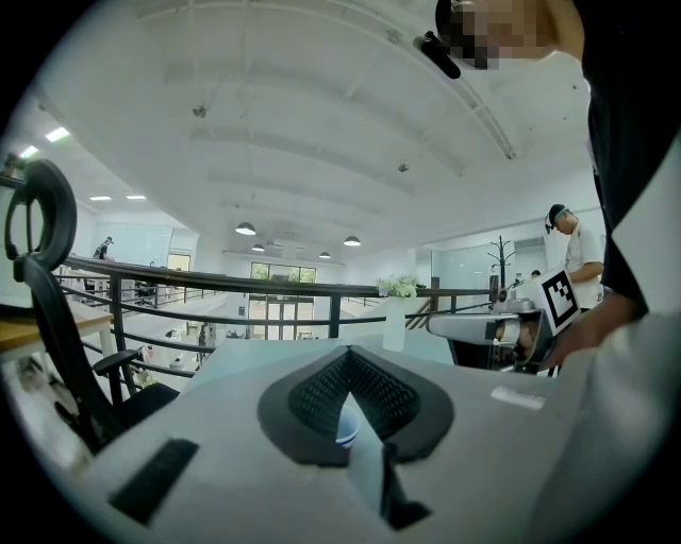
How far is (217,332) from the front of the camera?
18.668 feet

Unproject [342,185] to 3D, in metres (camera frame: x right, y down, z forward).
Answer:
(-0.097, -2.221, 3.992)

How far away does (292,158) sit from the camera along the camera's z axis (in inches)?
120.29

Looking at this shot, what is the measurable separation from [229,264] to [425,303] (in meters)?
7.03

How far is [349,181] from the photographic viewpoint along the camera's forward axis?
3805 millimetres

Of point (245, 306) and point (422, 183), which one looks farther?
point (245, 306)

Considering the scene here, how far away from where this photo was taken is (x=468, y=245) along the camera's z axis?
4.32 meters

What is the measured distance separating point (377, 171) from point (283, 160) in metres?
2.17

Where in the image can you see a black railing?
(213,282)

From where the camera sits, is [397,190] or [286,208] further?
[286,208]

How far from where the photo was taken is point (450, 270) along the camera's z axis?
4831 millimetres

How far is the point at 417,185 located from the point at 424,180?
266mm

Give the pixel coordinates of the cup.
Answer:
(346,425)

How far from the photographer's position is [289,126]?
2.25 m

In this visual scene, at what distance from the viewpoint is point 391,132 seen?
2.27 metres

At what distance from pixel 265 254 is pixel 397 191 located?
17.579 ft

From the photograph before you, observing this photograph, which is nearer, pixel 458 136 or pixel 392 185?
pixel 458 136

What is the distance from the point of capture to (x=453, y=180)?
10.314 ft

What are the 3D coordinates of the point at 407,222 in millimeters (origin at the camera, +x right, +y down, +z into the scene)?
(1831, -1387, 4549)
